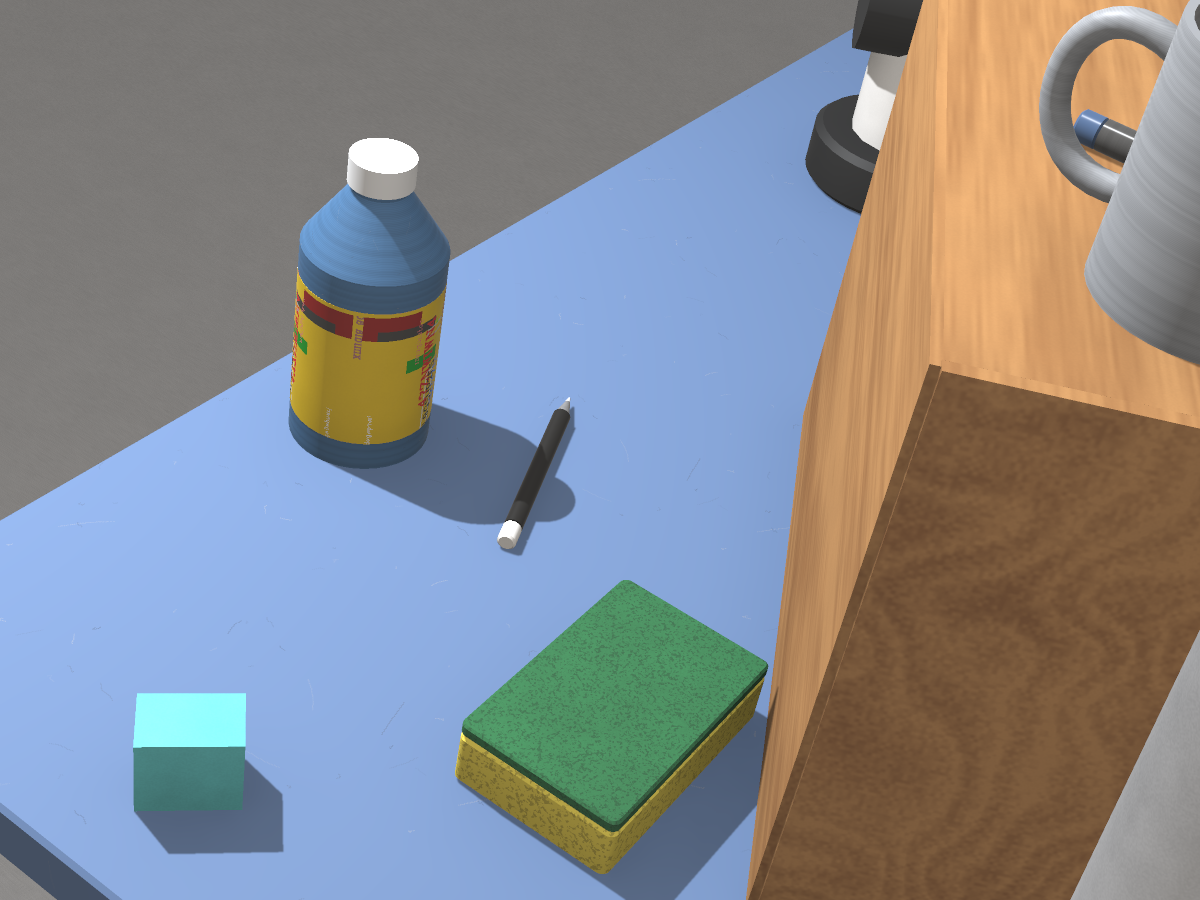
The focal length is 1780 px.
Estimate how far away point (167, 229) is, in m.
2.469
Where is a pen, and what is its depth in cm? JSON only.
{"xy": [534, 477], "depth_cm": 83.5}
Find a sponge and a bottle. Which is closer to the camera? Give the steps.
Sponge: at (610, 724), depth ≈ 69.0 cm
Bottle: at (368, 315), depth ≈ 77.9 cm
Comparison: 69.0 < 77.9
Closer: sponge
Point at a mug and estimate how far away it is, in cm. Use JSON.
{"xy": [1151, 185], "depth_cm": 52.3}
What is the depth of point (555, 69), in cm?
302.3
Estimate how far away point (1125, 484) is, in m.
0.523
